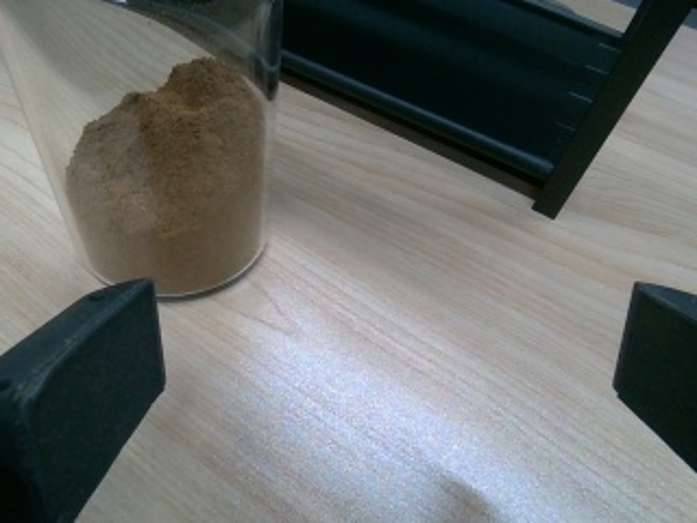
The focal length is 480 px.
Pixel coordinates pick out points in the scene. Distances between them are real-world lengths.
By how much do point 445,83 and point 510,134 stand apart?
3.3 centimetres

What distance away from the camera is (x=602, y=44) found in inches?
8.91

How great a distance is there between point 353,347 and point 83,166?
0.058 meters

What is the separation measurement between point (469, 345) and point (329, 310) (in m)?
0.031

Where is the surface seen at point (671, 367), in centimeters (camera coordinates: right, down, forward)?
(3.5, 1.1, 5.1)

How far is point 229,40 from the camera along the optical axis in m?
0.066

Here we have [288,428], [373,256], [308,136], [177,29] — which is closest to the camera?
[177,29]

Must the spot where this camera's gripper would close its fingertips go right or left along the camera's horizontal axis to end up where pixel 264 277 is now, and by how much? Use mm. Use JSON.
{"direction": "left", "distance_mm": 27}

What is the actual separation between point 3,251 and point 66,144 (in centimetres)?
4.3

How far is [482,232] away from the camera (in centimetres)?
12.9

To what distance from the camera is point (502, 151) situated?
138 mm

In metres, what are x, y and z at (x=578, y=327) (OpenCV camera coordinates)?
(0.054, 0.016, 0.111)

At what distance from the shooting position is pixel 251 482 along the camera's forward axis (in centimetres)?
7.5

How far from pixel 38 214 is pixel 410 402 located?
92mm

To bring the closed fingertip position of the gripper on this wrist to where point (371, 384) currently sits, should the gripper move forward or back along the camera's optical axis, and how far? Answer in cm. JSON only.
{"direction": "back", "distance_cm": 2.1}

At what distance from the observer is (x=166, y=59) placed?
0.204 feet

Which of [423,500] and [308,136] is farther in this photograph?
[308,136]

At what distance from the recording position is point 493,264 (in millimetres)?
120

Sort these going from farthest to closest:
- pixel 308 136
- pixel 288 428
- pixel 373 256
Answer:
pixel 308 136 > pixel 373 256 > pixel 288 428

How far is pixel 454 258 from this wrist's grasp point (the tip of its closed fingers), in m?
0.021

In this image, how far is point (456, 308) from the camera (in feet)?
0.355

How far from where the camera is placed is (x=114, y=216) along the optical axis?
7.9 cm

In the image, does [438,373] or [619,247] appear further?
[619,247]

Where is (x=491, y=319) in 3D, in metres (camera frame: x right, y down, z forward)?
(0.032, 0.013, 0.108)

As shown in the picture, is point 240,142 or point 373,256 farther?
point 373,256

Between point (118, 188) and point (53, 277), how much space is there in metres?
0.035

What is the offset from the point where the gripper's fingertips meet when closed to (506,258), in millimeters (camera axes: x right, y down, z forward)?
(33, -7, 10)
